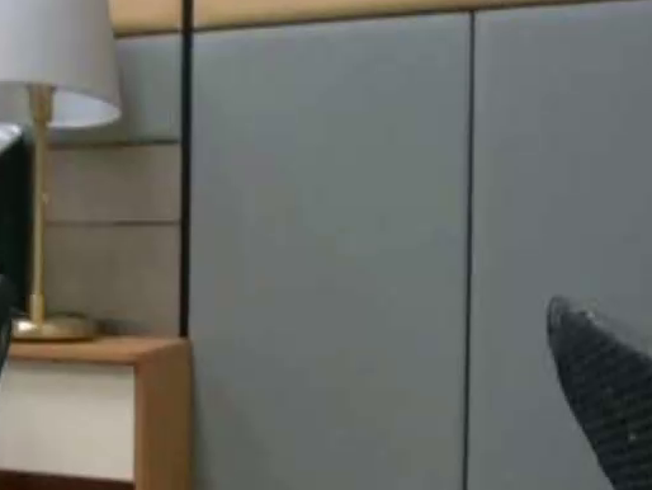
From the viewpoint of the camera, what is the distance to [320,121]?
4.116 feet

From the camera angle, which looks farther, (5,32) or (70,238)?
(70,238)

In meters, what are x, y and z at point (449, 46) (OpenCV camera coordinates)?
(0.224, -0.276, 1.240)

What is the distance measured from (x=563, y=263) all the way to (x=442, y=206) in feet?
0.75

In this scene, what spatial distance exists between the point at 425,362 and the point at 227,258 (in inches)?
16.51

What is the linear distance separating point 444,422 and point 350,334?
21.7 cm

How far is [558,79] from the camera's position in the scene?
1223mm

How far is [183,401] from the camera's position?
1.19 metres

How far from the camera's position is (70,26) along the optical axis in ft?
3.43

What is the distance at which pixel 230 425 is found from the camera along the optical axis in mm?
1246

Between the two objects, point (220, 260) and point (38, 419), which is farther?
point (220, 260)

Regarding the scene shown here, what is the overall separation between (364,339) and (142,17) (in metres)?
0.68

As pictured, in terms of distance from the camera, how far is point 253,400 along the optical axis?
1.25 m

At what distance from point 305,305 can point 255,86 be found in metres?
0.34

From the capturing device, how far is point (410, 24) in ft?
4.09

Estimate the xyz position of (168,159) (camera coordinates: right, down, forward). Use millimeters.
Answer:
(-329, -133, 1270)

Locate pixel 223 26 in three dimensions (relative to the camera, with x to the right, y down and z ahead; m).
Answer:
(-0.212, -0.332, 1.282)

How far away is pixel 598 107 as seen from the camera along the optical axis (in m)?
1.22

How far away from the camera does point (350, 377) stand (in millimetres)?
1230

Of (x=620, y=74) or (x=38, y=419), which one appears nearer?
(x=38, y=419)

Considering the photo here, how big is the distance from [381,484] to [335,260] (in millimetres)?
340
